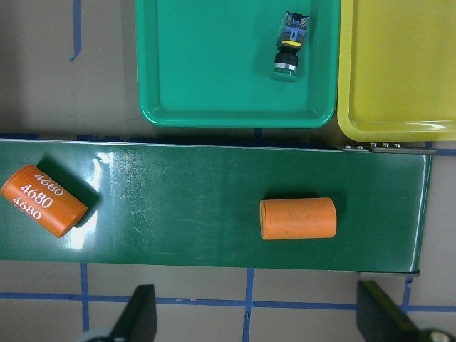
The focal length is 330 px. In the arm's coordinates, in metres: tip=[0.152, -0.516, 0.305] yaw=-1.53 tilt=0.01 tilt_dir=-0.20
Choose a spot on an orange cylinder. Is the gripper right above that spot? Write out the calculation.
Orange cylinder: pixel (29, 189)
Going straight down, the gripper lands at: (239, 198)
Offset right in the picture ≈ -0.238 m
Offset up in the picture ≈ 0.019 m
Picture right, in the arm's axes = (cos(yaw), sin(yaw)) = (cos(-1.53), sin(-1.53)) = (0.041, -0.999)
Picture up, in the arm's axes = (-sin(yaw), cos(yaw)) = (0.999, 0.041)
Move = offset right × picture right + offset up × picture up = -0.238 × (0.041, -0.999) + 0.019 × (0.999, 0.041) = (0.009, 0.239) m
New position = tip + move = (0.152, -0.516) + (0.009, 0.239) = (0.161, -0.277) m
Length of the move = √(0.009² + 0.239²) = 0.239 m
Lined up (within 0.02 m)? 0.239 ≥ 0.02, so no
